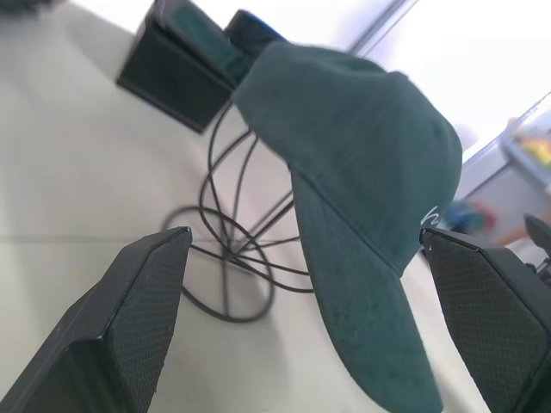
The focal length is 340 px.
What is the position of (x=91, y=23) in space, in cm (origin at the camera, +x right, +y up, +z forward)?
(-23.9, 24.4, 44.1)

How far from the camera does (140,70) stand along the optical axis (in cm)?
38.8

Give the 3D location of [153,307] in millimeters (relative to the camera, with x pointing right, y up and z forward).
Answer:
(-26, -22, 74)

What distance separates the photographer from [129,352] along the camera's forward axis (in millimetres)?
63

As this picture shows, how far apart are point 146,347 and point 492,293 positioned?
73mm

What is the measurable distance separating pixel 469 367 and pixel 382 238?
10.7 centimetres

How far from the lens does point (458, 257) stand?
0.084m

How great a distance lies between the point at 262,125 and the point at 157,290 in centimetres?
14.1

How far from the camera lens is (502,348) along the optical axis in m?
0.068

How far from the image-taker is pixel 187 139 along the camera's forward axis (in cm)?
42.1

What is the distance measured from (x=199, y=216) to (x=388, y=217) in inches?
7.99

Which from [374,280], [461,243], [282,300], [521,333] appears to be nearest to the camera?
[521,333]

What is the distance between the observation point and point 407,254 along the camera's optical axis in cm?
18.9

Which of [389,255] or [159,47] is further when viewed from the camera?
[159,47]

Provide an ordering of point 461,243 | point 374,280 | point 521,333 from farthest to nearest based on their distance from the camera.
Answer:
point 374,280 → point 461,243 → point 521,333

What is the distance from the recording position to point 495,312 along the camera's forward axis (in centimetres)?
7.0

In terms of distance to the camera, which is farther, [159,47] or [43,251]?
[159,47]

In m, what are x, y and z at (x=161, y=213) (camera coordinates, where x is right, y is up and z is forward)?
(-0.100, -0.004, 0.302)

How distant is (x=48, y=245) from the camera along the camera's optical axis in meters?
0.215

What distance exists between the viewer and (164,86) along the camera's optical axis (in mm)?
404

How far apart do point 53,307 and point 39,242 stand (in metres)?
0.046

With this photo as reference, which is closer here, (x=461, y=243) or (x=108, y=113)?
(x=461, y=243)

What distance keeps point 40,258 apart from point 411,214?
22.1cm
